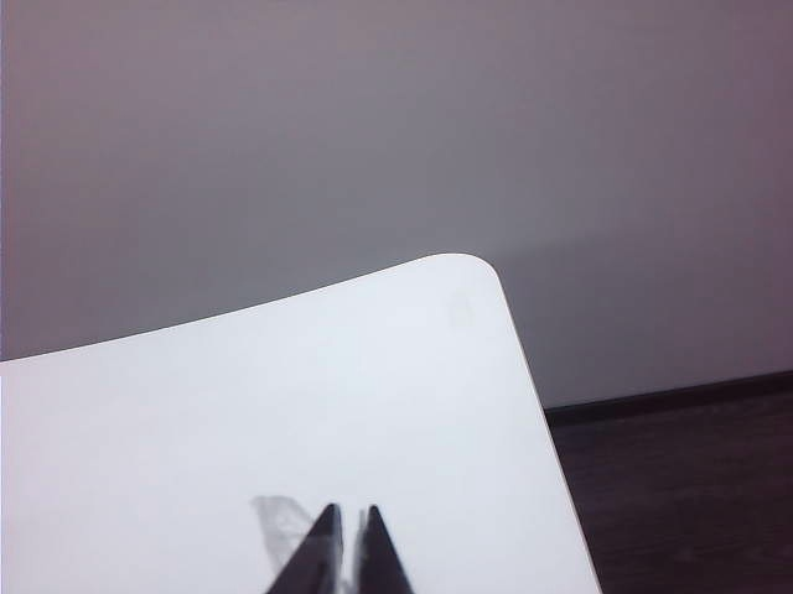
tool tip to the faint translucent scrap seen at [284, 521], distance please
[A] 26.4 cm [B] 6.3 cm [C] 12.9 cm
[A] 26.4 cm

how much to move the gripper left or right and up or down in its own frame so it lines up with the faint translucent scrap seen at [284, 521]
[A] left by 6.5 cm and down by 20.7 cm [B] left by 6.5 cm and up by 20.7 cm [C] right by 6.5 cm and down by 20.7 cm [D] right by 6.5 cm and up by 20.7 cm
[A] left by 6.5 cm and down by 20.7 cm

